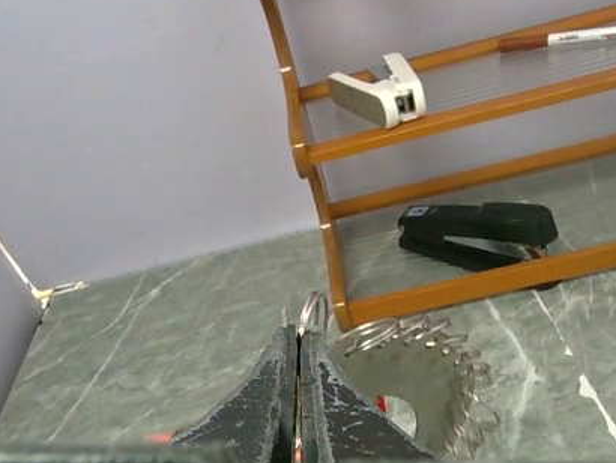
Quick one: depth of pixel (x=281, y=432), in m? 0.084
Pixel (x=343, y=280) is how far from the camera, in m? 0.534
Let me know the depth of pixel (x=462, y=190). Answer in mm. 638
